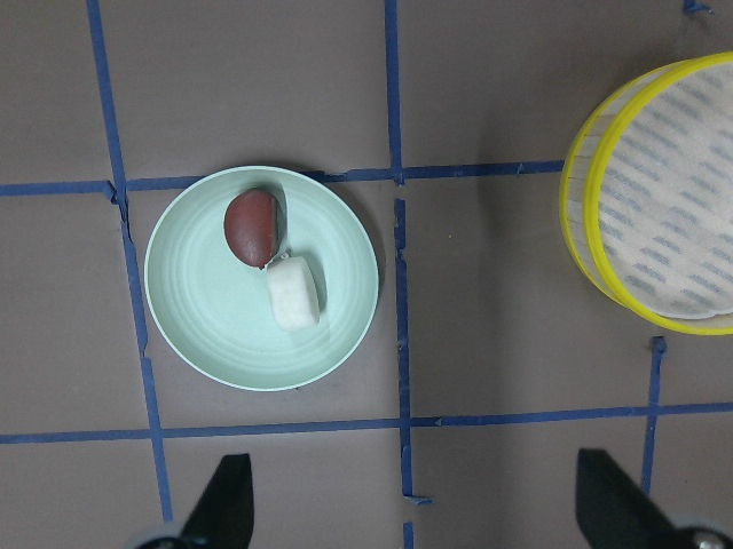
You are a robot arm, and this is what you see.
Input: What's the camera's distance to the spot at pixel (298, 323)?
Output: The spot at pixel (298, 323) sits about 45.2 centimetres away.
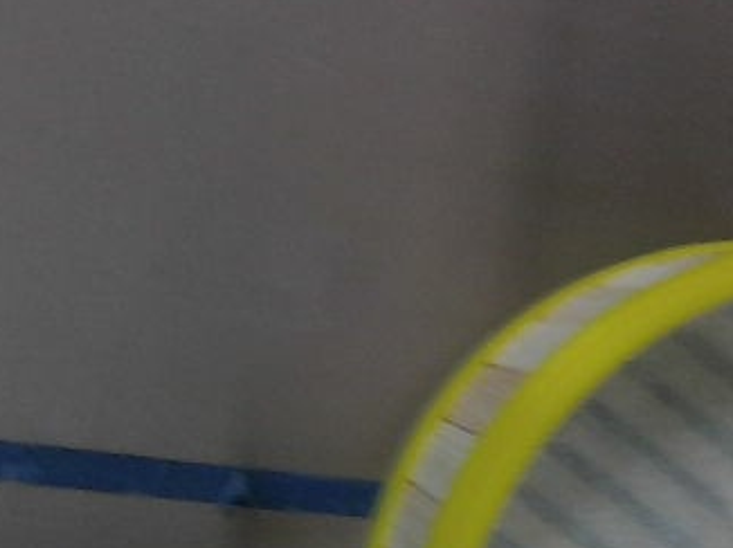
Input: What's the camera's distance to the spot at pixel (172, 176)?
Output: The spot at pixel (172, 176) sits about 26.6 centimetres away.
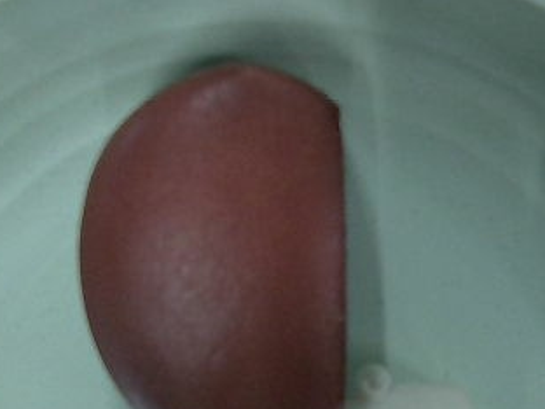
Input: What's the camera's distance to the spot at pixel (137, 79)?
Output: The spot at pixel (137, 79) sits about 14.0 centimetres away.
